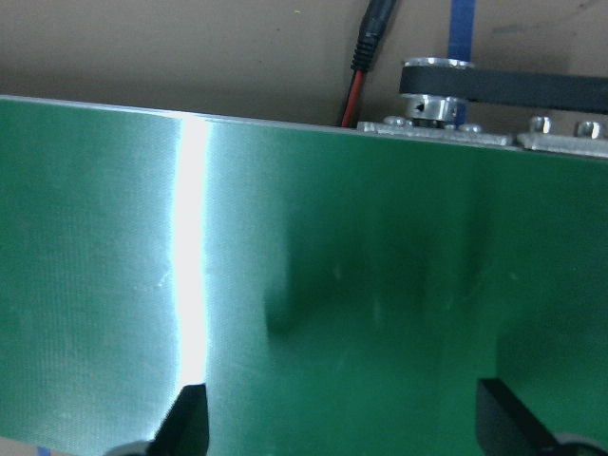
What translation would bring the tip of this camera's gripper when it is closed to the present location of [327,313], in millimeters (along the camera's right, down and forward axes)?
(-4, -27, 4)

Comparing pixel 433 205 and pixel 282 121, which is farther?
pixel 282 121

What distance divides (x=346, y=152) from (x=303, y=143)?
0.049ft

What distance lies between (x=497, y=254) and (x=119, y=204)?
13.8cm

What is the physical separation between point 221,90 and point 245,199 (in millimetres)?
84

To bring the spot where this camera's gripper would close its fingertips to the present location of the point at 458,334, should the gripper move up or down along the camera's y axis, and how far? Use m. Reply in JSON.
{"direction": "up", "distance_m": 0.021}

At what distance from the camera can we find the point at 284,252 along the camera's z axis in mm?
161

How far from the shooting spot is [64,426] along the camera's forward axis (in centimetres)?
19.6

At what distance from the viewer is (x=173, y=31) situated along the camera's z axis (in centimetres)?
21.5

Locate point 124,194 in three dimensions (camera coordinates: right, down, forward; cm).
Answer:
(-7.0, -1.2, 16.6)

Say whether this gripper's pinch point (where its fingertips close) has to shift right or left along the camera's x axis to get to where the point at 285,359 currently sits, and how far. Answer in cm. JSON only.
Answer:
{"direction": "left", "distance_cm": 2.0}

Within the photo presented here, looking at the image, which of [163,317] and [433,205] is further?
[163,317]

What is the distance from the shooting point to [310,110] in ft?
0.694

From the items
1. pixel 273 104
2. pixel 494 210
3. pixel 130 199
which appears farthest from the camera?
pixel 273 104

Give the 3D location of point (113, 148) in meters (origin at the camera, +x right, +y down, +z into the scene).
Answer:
(-0.073, -0.028, 0.163)

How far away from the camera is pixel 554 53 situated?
7.45 inches

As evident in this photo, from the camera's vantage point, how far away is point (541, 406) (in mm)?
158

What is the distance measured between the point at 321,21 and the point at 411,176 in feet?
0.328

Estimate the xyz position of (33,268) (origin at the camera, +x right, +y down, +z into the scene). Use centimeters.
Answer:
(-11.4, 1.8, 18.1)

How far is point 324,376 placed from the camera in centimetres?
17.0

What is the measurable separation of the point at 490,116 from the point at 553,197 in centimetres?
7.1

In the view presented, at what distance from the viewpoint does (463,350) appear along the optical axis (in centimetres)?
15.8

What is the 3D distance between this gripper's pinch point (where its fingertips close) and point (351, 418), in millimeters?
20

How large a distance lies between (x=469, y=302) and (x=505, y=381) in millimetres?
33

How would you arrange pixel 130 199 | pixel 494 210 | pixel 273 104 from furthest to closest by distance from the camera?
pixel 273 104 → pixel 130 199 → pixel 494 210

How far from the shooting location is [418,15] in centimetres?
19.5

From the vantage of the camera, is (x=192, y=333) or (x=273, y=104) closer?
(x=192, y=333)
